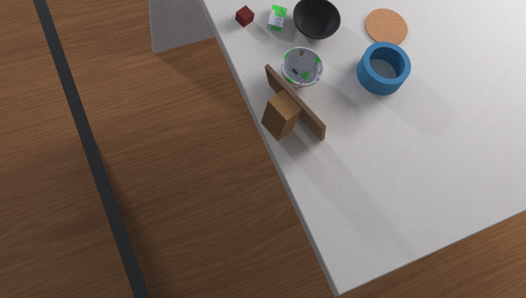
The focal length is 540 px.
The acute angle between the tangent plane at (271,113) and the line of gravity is 0 deg.
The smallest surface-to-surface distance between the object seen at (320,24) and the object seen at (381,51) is 2.9 inches.
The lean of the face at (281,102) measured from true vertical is 90 deg.
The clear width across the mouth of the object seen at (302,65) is 3.2 inches.
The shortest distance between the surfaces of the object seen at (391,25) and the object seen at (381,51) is 1.0 inches.
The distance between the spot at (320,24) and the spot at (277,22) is 3.9 inches.
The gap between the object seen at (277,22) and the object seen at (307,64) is 2.9 inches.
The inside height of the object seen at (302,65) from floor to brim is 1.7 inches.
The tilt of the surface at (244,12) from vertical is 90 deg.
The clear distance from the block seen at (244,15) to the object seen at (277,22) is 1.2 inches.
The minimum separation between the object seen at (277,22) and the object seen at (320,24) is 0.7 inches.
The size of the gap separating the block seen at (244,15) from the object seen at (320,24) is 3.2 inches.
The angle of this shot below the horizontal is 66 deg.
